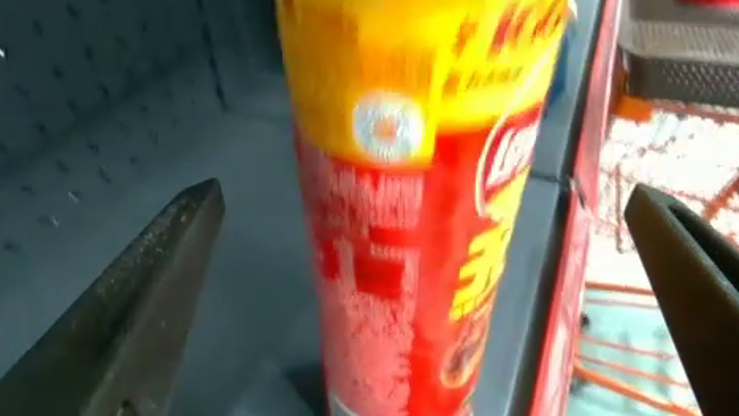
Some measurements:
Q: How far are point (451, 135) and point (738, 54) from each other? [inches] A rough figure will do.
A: 36 in.
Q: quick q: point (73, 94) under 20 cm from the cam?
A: No.
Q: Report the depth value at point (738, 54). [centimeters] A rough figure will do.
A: 80 cm.
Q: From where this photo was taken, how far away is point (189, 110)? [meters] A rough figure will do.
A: 0.43 m.
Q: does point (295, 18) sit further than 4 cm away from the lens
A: Yes.
